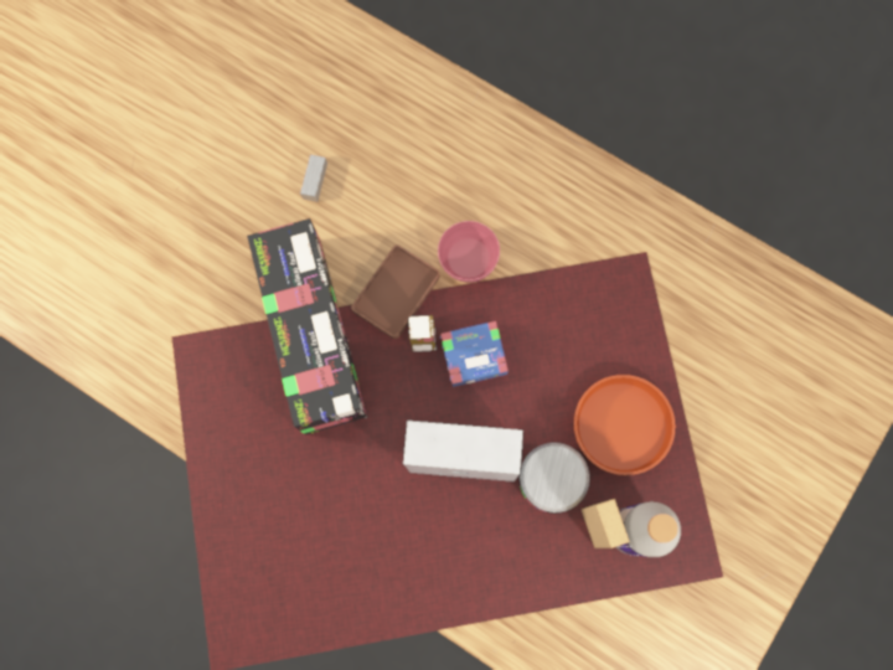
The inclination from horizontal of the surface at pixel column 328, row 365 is 0 deg.
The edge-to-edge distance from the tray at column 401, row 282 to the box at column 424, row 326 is 1.1cm.
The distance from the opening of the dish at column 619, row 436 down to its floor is 1.9cm.
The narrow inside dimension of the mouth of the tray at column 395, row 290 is 6.8cm.
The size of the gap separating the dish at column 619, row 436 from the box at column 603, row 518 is 4.1cm.
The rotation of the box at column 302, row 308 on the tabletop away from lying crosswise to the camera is 74 deg.
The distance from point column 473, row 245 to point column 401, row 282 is 10.9cm.
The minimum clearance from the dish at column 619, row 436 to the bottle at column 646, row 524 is 3.8cm.
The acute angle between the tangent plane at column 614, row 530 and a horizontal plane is 1 deg.
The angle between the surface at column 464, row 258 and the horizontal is 0 deg.
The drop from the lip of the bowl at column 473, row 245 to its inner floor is 3.3cm.
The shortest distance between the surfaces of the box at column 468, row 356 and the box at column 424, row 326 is 0.8cm.
